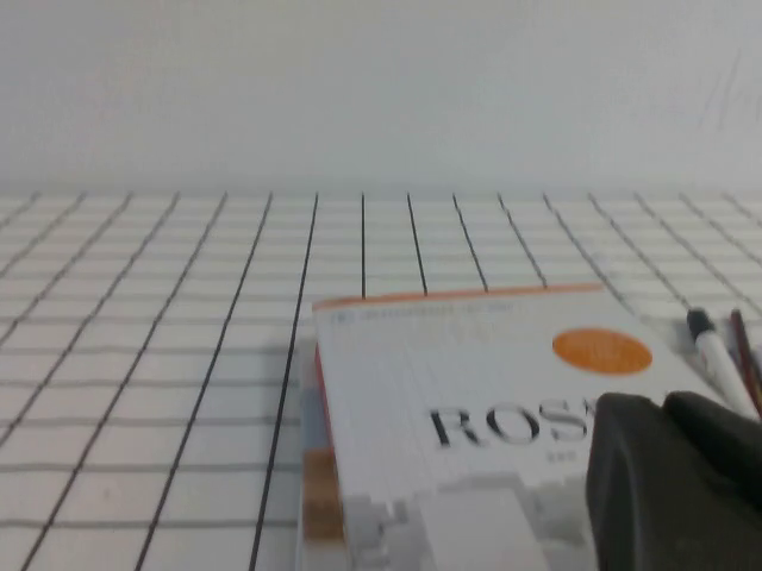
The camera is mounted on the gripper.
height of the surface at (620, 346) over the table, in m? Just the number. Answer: 0.045
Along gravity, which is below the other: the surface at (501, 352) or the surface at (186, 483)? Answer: surface at (186, 483)
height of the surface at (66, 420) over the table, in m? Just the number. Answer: 0.000
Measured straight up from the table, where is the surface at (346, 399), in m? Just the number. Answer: 0.044
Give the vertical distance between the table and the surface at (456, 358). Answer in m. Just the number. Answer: 0.045
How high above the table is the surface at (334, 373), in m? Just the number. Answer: 0.044
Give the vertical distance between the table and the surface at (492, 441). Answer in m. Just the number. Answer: 0.046
